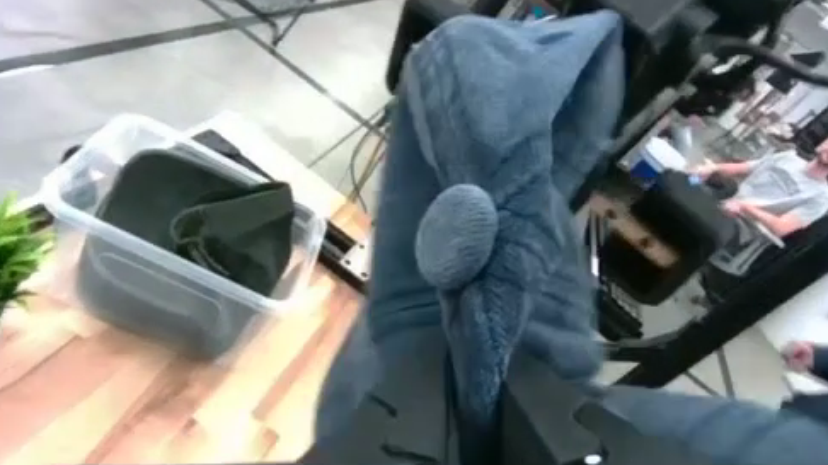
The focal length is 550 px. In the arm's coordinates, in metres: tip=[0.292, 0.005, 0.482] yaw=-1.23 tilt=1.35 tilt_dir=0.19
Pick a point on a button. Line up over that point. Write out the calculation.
Button: pixel (457, 237)
Spot straight below the gripper: (468, 353)
Error right in the image: about -0.017 m
Error up in the image: about 0.004 m
Image right, in the arm's axes = (cos(yaw), sin(yaw)) = (cos(-1.23), sin(-1.23)) = (0.334, -0.942)
Image up, in the arm's axes = (-sin(yaw), cos(yaw)) = (0.942, 0.334)
Move = error right * image right + error up * image up = -0.017 * (0.334, -0.942) + 0.004 * (0.942, 0.334) = (-0.002, 0.017) m
Goal = tip + move = (0.292, 0.005) + (-0.002, 0.017) = (0.290, 0.022) m
Distance to move = sqrt((-0.002)^2 + 0.017^2) = 0.017 m
Lined up to begin with (within 0.02 m)? 0.017 < 0.02, so yes
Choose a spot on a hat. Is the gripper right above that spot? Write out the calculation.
Hat: pixel (506, 150)
Spot straight below the gripper: (468, 353)
Error right in the image: about -0.012 m (as if seen from straight overhead; perspective puts the point's pixel right of the landing spot)
Error up in the image: about 0.022 m
Image right, in the arm's axes = (cos(yaw), sin(yaw)) = (cos(-1.23), sin(-1.23)) = (0.334, -0.942)
Image up, in the arm's axes = (-sin(yaw), cos(yaw)) = (0.942, 0.334)
Move = error right * image right + error up * image up = -0.012 * (0.334, -0.942) + 0.022 * (0.942, 0.334) = (0.017, 0.019) m
Goal = tip + move = (0.292, 0.005) + (0.017, 0.019) = (0.309, 0.024) m
Distance to move = sqrt(0.017^2 + 0.019^2) = 0.025 m
Lined up (within 0.02 m)? 0.025 >= 0.02, so no
